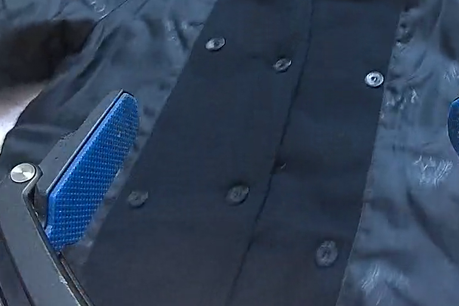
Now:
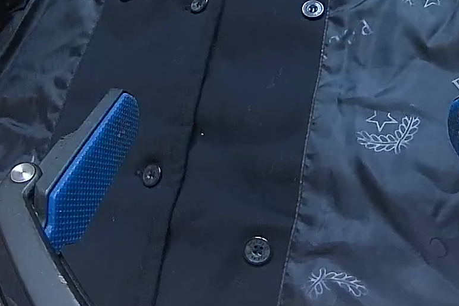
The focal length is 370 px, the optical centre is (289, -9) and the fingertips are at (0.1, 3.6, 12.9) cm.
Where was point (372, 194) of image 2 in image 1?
[416, 214]
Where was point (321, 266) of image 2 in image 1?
[375, 266]
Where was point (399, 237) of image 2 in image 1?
[435, 246]
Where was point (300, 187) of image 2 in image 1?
[362, 208]
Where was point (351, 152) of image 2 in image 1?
[402, 184]
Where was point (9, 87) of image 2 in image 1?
[88, 105]
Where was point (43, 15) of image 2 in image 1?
[124, 46]
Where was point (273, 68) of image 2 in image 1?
[343, 120]
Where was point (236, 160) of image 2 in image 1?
[311, 187]
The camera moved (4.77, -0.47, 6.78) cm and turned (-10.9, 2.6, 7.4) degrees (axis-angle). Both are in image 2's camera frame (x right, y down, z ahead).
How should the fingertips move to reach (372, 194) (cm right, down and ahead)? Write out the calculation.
Same point in image 1: (416, 214)
Lens distortion: too large to triangulate
Estimated depth ~ 15.5 cm
Right of the camera ~ 3.9 cm
Down from the camera ~ 9.7 cm
Offset = (right, down, depth) - fingertips = (3.9, 9.7, 15.5) - (0.1, 3.6, 12.9) = (3.8, 6.1, 2.6) cm
Between the fingers? no
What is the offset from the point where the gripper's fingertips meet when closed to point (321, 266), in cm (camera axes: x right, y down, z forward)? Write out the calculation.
Same point in image 1: (375, 266)
Lens distortion: too large to triangulate
Estimated depth ~ 13.7 cm
Right of the camera ~ 1.5 cm
Down from the camera ~ 12.8 cm
Offset = (right, down, depth) - fingertips = (1.5, 12.8, 13.7) - (0.1, 3.6, 12.9) = (1.4, 9.2, 0.8) cm
Between the fingers? no
